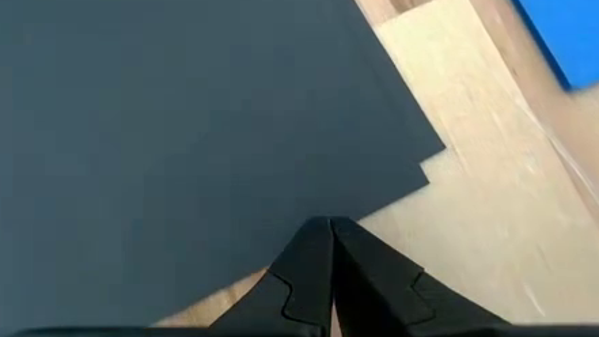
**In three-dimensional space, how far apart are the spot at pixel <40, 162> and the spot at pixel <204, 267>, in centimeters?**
about 5.1 cm

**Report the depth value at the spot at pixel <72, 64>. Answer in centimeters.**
about 11.6 cm

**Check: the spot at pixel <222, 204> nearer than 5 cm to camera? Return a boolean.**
false

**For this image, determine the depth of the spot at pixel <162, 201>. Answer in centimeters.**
about 11.0 cm

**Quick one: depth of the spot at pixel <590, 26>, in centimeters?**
about 11.0 cm

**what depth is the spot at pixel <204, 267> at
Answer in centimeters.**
about 10.7 cm

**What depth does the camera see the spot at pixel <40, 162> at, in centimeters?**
about 11.3 cm

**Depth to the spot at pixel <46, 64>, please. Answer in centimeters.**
about 11.6 cm

